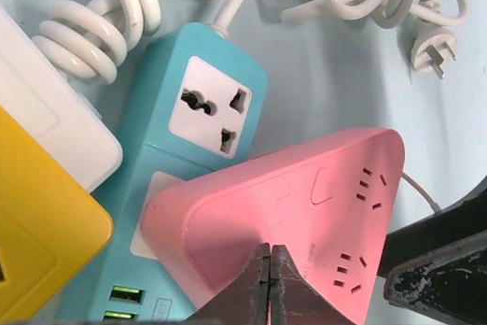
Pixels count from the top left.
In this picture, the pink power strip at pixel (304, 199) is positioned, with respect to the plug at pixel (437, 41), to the left.
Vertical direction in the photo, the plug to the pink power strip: down.
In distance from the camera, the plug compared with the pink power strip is farther.
